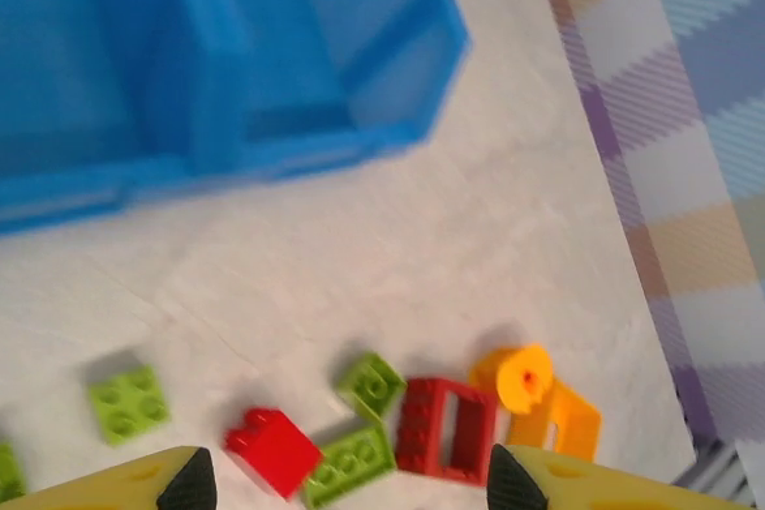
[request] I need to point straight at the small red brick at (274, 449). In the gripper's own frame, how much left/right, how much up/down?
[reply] Left 4 cm, down 13 cm.
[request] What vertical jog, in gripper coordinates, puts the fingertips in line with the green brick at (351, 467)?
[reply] Down 17 cm.
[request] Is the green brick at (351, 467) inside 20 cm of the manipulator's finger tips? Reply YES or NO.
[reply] NO.
